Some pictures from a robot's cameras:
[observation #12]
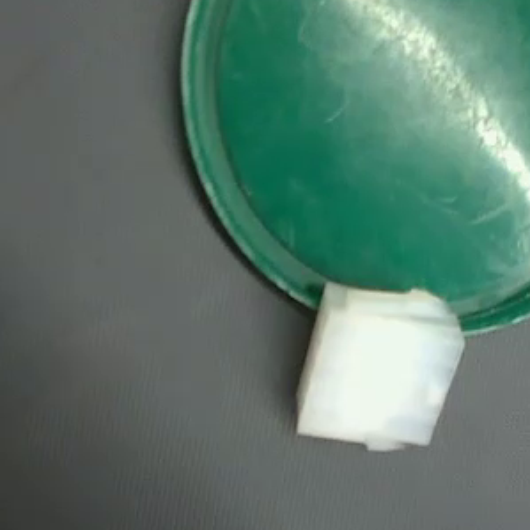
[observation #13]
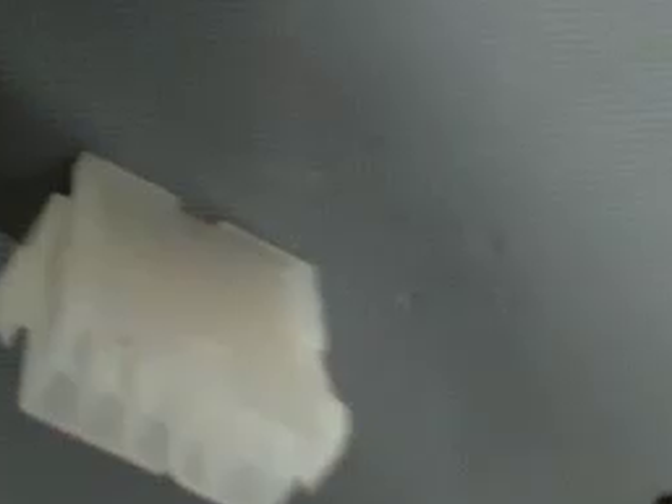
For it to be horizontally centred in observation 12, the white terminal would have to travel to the left.
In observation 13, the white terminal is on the left.
